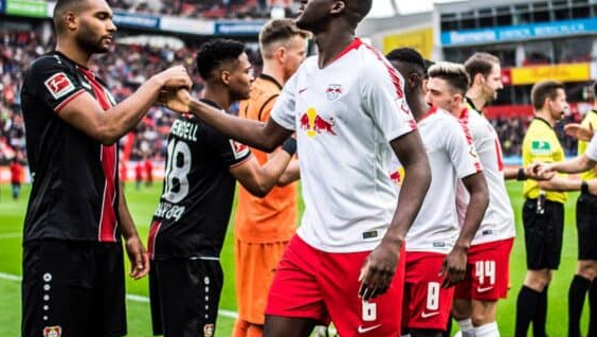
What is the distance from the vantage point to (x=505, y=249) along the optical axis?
553 centimetres

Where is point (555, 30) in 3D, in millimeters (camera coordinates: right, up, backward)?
(15989, 8567, -52449)

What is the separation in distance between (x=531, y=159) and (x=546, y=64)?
160 feet

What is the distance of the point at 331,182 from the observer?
11.4 ft

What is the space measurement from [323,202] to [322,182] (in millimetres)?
86

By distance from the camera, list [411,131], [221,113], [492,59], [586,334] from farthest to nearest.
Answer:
[586,334], [492,59], [221,113], [411,131]

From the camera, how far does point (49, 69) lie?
3.60 metres

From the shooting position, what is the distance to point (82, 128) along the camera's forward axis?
3.49 metres

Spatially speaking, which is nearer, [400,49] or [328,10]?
[328,10]

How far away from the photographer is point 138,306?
922 cm

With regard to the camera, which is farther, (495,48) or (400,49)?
(495,48)

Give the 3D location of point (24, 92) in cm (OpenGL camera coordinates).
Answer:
(-122, 34, -366)

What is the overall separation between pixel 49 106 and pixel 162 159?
40.3 metres

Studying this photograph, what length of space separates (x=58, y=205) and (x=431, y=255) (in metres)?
2.13

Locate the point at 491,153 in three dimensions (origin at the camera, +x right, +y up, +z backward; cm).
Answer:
(129, 10, -557)

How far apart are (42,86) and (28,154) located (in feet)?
1.52

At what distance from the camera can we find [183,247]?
14.0 ft

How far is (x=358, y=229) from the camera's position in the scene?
11.3 feet

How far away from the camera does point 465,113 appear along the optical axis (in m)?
5.47

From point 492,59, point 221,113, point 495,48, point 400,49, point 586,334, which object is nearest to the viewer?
point 221,113

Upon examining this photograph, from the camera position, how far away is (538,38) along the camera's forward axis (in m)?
53.5

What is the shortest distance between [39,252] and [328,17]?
162 centimetres

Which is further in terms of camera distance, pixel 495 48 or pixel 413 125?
pixel 495 48
